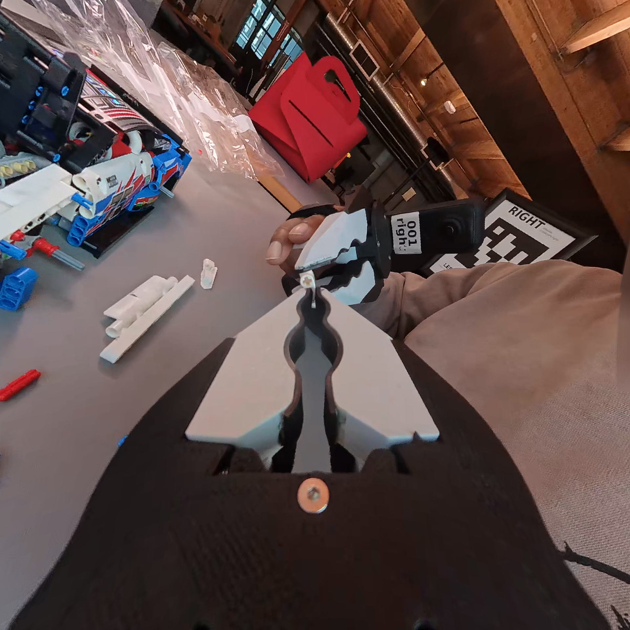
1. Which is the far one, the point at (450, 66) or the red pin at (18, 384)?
point at (450, 66)
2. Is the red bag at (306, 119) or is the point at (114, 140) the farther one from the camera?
red bag at (306, 119)
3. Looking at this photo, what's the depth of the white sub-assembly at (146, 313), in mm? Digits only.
173
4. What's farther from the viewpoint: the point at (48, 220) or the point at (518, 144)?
point at (518, 144)
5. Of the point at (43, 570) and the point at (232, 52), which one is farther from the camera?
point at (232, 52)
